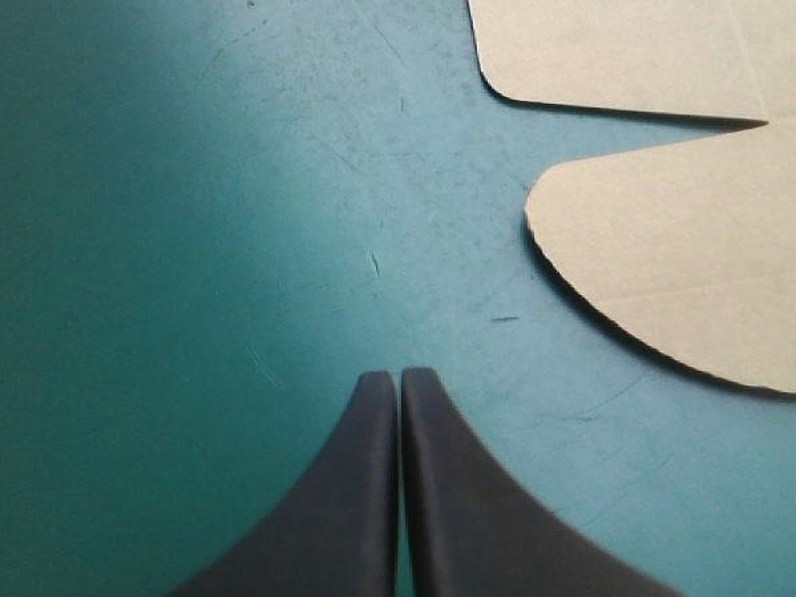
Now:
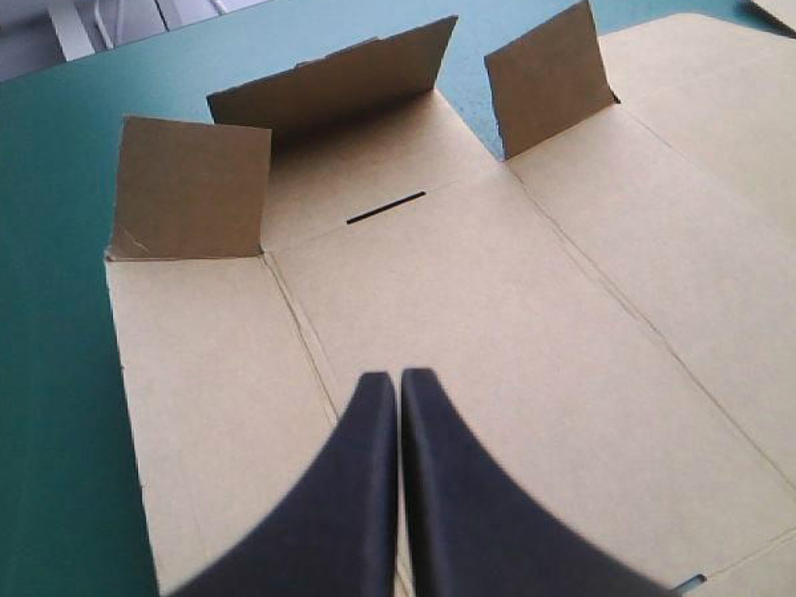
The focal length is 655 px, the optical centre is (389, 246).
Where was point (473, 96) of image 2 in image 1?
out of view
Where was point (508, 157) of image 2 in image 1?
out of view
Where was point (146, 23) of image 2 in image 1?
out of view
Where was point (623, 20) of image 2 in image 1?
out of view
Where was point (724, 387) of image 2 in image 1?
[795, 35]
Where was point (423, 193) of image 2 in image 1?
out of view
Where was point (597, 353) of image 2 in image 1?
[630, 1]
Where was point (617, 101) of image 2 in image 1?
out of view
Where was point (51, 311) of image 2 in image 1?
out of view
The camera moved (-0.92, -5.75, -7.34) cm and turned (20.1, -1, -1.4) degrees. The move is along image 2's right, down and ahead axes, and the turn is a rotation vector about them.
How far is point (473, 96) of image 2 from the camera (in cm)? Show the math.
Match in image 1: out of view, so can't triangulate
Depth ~ 53.5 cm
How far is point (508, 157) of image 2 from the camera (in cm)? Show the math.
Match in image 1: out of view, so can't triangulate
Depth ~ 47.4 cm
